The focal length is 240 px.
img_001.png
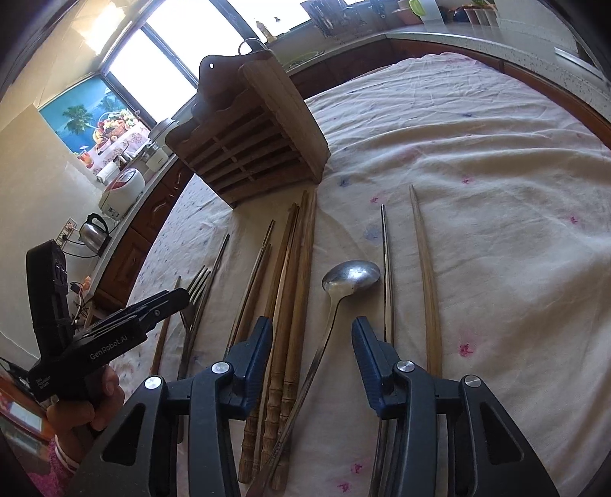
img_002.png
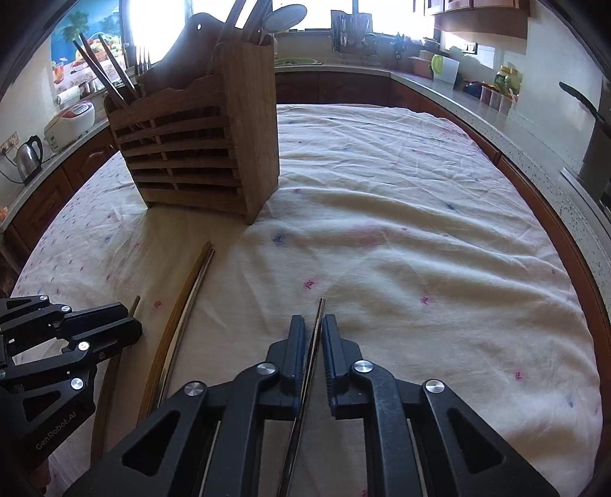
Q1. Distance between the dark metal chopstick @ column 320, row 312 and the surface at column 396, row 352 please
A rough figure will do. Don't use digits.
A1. Five centimetres.

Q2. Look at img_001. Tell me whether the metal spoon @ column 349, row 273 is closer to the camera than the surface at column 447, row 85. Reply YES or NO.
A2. YES.

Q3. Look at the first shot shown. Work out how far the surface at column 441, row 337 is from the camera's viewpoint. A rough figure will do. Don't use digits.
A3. Ten centimetres.

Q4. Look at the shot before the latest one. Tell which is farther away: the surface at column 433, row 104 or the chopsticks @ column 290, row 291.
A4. The surface at column 433, row 104.

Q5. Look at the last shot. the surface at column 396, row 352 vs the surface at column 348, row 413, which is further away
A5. The surface at column 396, row 352.

